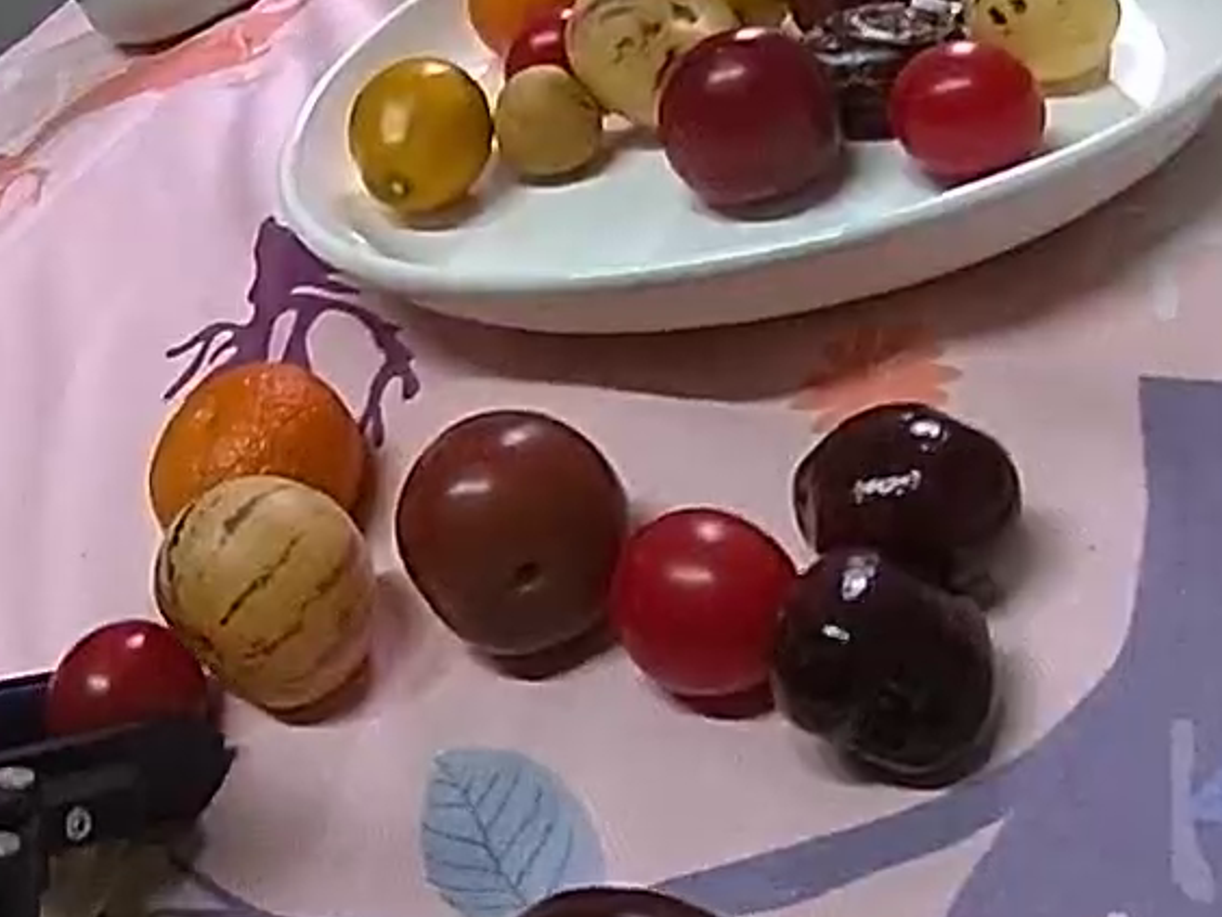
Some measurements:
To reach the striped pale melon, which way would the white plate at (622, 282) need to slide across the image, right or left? Left.
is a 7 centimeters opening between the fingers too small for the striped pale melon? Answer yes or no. No.
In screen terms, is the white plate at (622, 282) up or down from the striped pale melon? Up.
